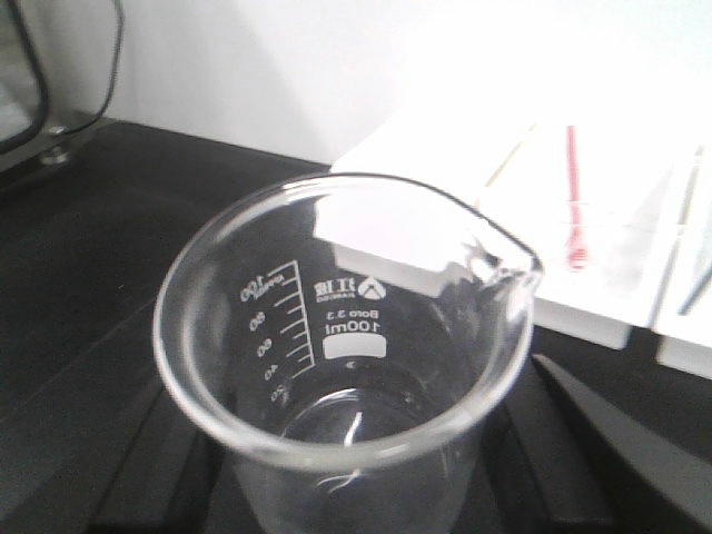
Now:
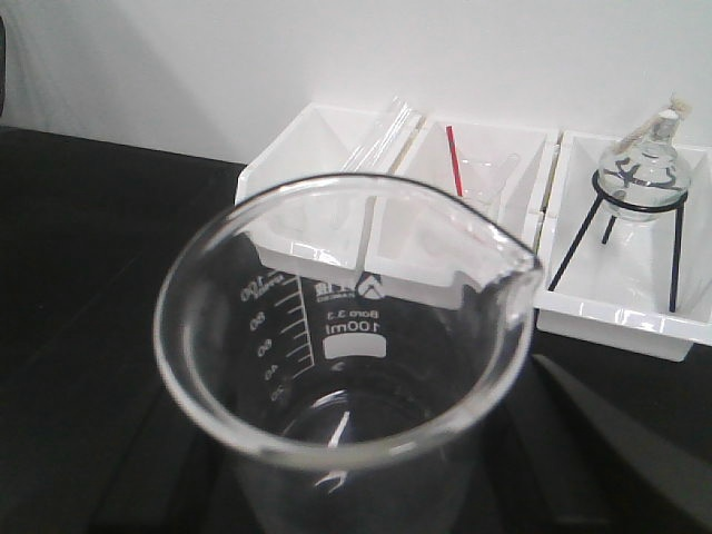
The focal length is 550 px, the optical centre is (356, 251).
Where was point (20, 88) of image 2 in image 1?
[129, 80]
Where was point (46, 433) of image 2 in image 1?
[113, 409]
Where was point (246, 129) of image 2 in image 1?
[342, 129]
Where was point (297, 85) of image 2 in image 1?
[401, 82]
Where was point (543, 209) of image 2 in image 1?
[682, 222]
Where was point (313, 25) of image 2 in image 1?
[425, 18]
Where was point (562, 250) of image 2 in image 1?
[699, 274]
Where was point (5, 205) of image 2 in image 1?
[102, 187]
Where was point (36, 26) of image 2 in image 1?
[150, 18]
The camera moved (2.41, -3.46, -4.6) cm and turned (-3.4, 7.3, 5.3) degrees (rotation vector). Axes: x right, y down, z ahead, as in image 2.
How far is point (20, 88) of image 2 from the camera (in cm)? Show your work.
In image 1: (129, 80)
Lens distortion: small
With the camera's turn undone = (129, 80) rotated by (3.4, -7.3, -5.3) degrees = (18, 58)
Shift in y = 58 - 88 = -30 px
Pixels from centre = 58 - 251 = -193 px
Depth = (focal length * move down - pixels from centre * move ahead) / shift = (550 * (-3.46) - (-193) * (-4.6)) / (-30) = (-1903 - 887.8) / (-30) = -2790.8 / (-30) = 93.0 cm
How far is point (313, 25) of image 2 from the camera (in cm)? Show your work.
In image 1: (425, 18)
Lens distortion: small
With the camera's turn undone = (425, 18) rotated by (3.4, -7.3, -5.3) degrees = (332, -22)
Shift in y = -22 - 25 = -47 px
Pixels from centre = -22 - 251 = -273 px
Depth = (focal length * move down - pixels from centre * move ahead) / shift = (550 * (-3.46) - (-273) * (-4.6)) / (-47) = (-1903 - 1255.8) / (-47) = -3158.8 / (-47) = 67.2 cm
